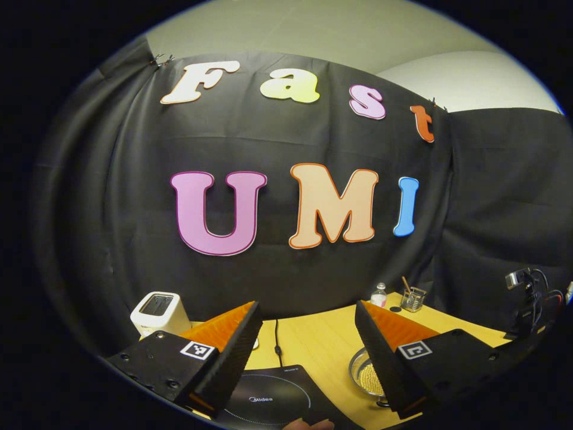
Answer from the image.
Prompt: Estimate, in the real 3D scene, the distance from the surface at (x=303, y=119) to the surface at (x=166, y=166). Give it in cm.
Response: Looks like 48.3 cm.

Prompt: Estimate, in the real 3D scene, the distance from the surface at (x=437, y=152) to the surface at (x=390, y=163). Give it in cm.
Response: Looks like 45.0 cm.

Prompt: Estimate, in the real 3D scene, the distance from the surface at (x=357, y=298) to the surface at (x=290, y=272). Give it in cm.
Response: Looks like 36.9 cm.

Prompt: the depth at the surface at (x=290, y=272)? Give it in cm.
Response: Close to 61.9 cm.

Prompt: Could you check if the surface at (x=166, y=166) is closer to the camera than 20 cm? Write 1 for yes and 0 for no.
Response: 0

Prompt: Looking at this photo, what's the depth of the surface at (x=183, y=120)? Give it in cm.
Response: 49.9 cm or so.

